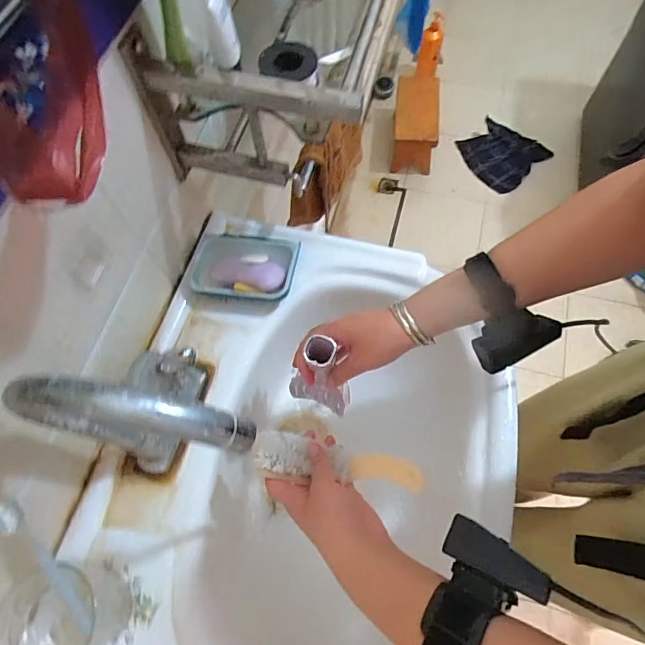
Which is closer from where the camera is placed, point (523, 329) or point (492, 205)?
point (523, 329)

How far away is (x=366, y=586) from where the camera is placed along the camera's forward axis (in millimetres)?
309

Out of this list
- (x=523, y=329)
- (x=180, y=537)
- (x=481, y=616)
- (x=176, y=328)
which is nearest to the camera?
(x=481, y=616)

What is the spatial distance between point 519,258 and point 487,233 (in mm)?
1727

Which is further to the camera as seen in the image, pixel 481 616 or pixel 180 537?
pixel 180 537

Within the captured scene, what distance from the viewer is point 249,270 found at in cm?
54.9

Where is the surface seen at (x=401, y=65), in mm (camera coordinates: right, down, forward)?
(441, -1437, 2403)

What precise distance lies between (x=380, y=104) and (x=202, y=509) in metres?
2.273

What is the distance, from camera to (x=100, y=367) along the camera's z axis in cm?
45.8

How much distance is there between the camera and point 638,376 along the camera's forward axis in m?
0.454

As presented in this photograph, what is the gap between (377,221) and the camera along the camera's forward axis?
192.9 centimetres

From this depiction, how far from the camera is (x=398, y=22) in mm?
1304

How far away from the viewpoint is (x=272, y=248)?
0.571 m

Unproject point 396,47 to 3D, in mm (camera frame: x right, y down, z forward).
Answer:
(403, -1489, 2328)

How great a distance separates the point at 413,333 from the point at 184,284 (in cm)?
33.3

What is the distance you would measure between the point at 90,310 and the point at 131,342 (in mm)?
82

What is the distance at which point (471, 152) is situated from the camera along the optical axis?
1.982 m

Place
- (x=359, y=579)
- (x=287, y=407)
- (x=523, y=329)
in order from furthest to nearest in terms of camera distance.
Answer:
(x=287, y=407)
(x=523, y=329)
(x=359, y=579)

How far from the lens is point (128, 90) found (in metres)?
0.425

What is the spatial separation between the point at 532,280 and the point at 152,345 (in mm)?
443

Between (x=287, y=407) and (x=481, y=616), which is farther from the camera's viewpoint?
(x=287, y=407)

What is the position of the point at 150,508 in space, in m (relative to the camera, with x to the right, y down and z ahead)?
(-0.180, 0.195, 0.451)

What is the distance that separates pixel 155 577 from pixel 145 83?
503 mm
